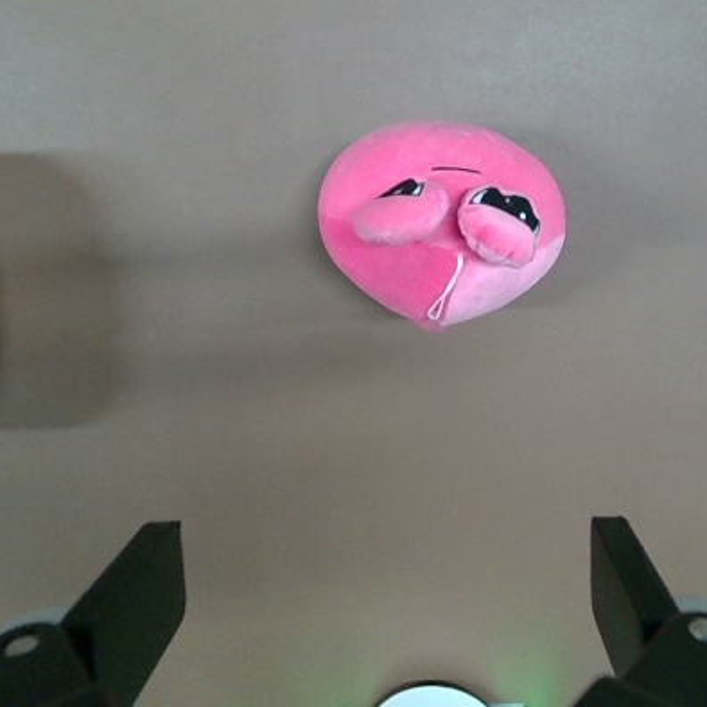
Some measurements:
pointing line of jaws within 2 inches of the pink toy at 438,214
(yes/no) No
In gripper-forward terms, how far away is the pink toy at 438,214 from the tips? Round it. About 27 centimeters.
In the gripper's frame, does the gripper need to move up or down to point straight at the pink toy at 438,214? Up.
